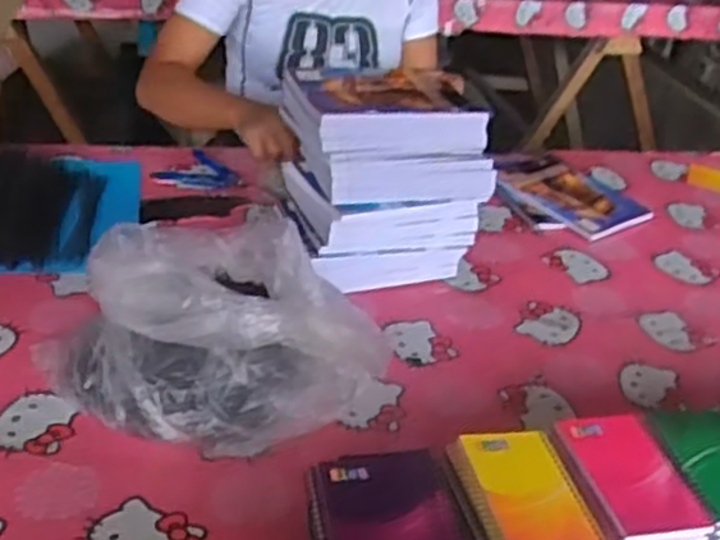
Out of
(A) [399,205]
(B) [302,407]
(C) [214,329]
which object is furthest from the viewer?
(A) [399,205]

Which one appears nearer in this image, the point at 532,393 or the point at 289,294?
the point at 289,294

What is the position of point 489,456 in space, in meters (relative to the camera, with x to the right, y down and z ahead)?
(0.108, 0.156, 0.734)

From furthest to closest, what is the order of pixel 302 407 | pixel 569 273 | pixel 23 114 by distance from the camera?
pixel 23 114 → pixel 569 273 → pixel 302 407

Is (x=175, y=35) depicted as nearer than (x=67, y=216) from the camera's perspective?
No

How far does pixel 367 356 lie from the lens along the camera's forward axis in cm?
80.9

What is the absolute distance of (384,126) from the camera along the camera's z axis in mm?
967

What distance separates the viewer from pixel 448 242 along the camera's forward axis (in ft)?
3.554

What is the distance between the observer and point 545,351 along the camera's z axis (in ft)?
3.310

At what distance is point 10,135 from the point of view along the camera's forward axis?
253.4 cm

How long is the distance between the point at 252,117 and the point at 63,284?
15.51 inches

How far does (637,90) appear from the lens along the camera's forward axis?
2721 millimetres

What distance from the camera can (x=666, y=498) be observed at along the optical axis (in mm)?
730

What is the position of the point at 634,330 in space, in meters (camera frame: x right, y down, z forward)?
(0.334, 0.074, 1.065)

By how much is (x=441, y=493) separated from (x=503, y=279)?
1.549ft

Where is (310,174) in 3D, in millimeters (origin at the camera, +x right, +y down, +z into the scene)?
(-60, -114, 1048)

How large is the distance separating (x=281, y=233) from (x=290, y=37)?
66.3cm

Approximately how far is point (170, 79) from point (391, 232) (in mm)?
519

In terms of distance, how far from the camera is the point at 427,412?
89.0cm

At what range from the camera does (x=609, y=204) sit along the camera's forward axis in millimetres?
1321

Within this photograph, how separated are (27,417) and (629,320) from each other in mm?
707

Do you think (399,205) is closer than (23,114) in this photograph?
Yes

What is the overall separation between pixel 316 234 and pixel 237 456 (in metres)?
0.330
